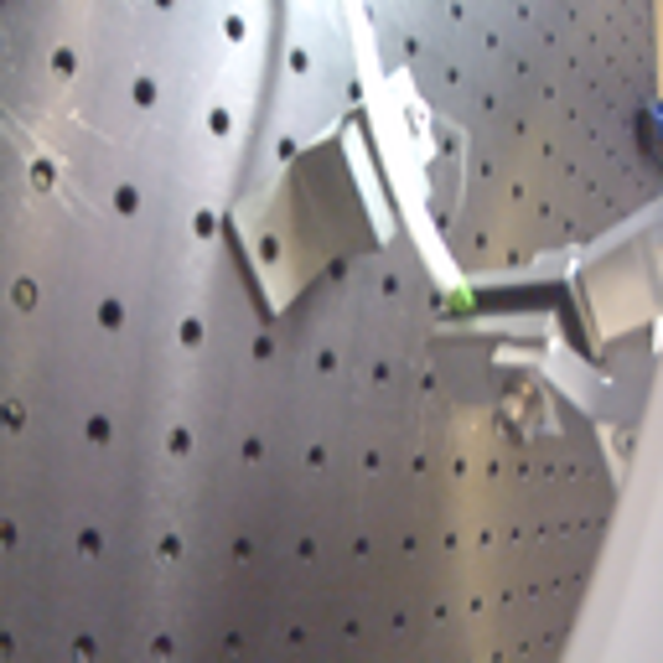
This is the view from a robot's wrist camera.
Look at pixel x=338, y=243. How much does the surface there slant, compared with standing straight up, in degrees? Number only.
3
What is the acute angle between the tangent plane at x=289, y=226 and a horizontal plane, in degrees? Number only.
2
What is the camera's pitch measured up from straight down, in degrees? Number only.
35
